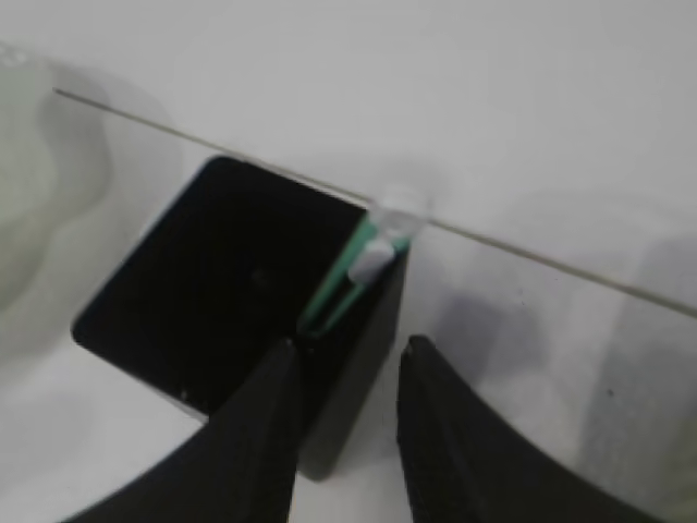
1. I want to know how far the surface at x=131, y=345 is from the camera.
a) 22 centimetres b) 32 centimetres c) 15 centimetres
c)
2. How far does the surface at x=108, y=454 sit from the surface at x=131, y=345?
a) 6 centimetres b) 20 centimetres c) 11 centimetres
c)
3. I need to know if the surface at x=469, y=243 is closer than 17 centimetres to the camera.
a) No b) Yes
a)
